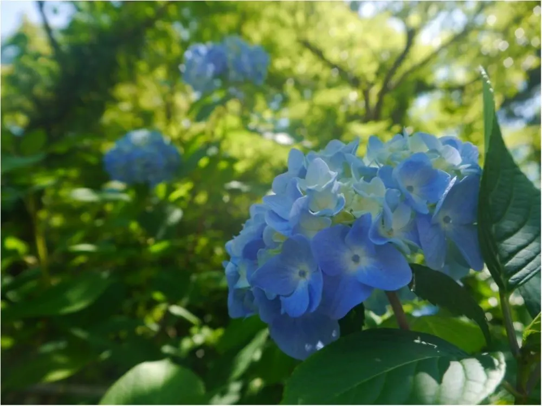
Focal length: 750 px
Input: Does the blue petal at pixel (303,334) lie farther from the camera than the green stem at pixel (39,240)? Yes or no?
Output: No
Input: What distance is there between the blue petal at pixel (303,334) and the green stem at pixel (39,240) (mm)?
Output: 591
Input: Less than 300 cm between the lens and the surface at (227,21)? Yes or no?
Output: Yes
